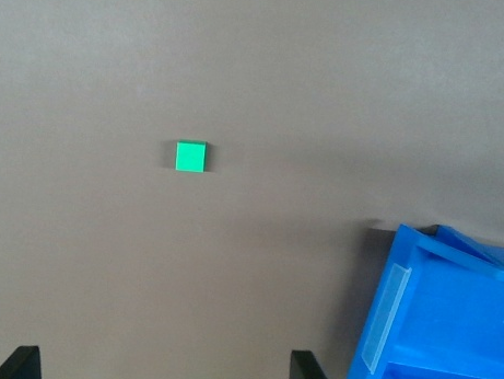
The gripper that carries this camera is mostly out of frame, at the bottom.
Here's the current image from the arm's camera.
Is the separation between the green cube and the tool tip below 0.7 m?
Yes.
